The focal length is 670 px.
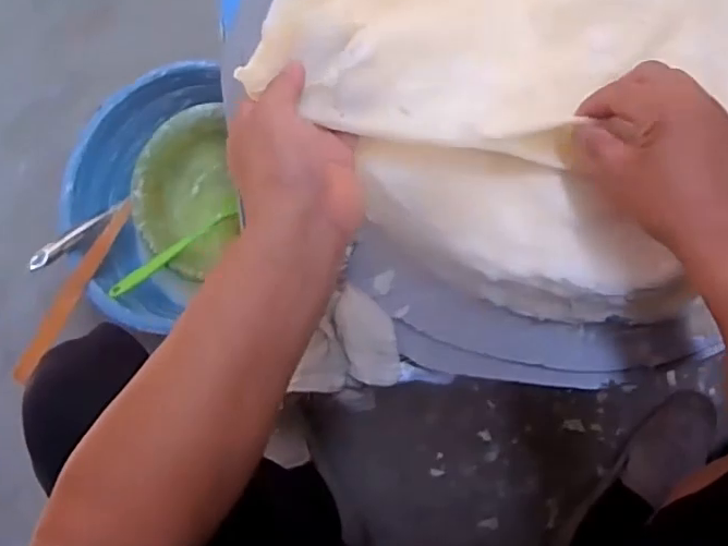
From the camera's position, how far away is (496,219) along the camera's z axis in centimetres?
44.5

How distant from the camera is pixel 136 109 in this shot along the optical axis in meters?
0.856

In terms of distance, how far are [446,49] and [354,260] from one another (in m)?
0.178

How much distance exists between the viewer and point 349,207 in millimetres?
385

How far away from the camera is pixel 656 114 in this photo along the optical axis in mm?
341

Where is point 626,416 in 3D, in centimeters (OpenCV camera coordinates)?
(30.8, 18.6, 76.1)

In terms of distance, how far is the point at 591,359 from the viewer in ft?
1.576

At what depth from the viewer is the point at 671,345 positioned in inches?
18.29

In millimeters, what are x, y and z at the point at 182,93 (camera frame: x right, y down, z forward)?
(-252, -234, 870)

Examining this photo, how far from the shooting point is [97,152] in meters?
0.842

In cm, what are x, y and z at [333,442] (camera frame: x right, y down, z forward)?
(-4.0, 20.6, 79.6)

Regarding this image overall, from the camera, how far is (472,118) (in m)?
0.436

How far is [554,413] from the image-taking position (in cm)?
77.9
